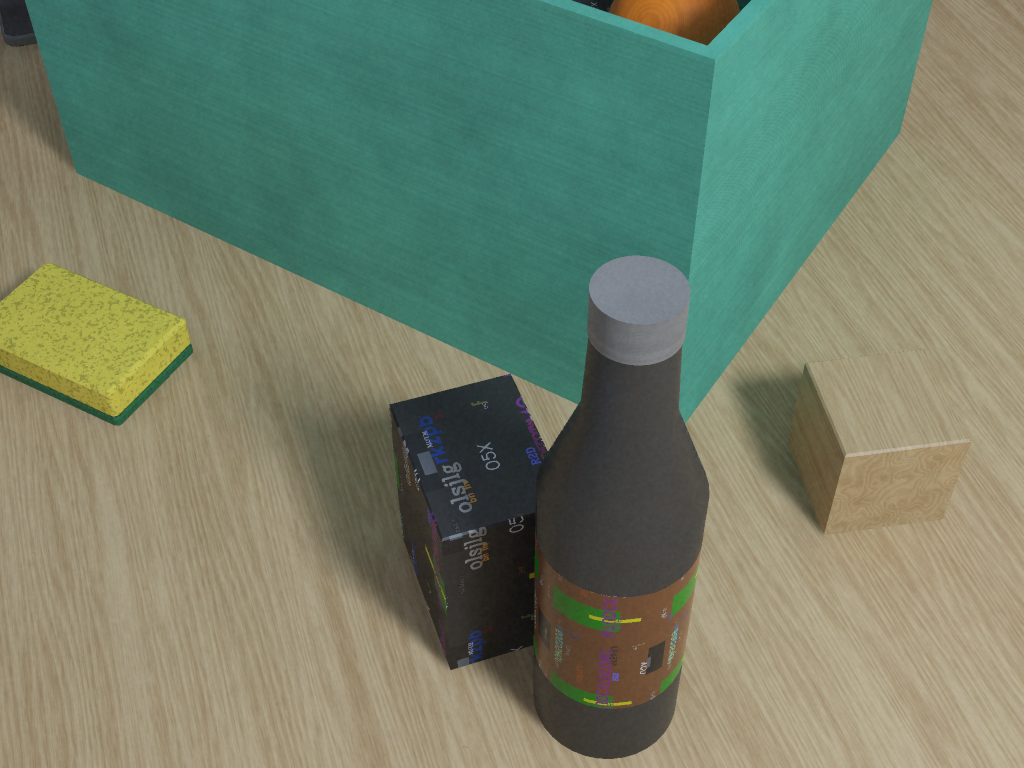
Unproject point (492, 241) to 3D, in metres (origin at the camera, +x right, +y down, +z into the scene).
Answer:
(-0.009, -0.067, 0.641)

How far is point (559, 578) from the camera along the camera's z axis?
1.561 ft

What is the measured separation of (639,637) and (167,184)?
420 mm

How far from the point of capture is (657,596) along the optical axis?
0.472 metres

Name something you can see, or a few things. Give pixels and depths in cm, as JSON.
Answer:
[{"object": "box", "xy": [471, 513], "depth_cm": 52.1}, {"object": "sponge", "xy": [88, 343], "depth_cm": 68.1}]

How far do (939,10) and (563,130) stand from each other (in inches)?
18.73

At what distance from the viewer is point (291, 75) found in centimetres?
64.6

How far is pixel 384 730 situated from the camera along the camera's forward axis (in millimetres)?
561

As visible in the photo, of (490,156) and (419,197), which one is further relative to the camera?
(419,197)

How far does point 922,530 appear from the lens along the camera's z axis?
63.0 centimetres

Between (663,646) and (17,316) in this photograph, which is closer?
(663,646)

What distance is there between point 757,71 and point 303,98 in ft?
0.731

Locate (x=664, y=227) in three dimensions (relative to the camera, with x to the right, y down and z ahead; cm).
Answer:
(6.4, -6.6, 57.4)

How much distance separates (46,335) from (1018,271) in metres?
0.518

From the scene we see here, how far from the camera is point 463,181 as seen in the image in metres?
0.626

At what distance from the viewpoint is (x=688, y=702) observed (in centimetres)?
56.9

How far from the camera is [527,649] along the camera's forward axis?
1.926 ft

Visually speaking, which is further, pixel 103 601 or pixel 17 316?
pixel 17 316
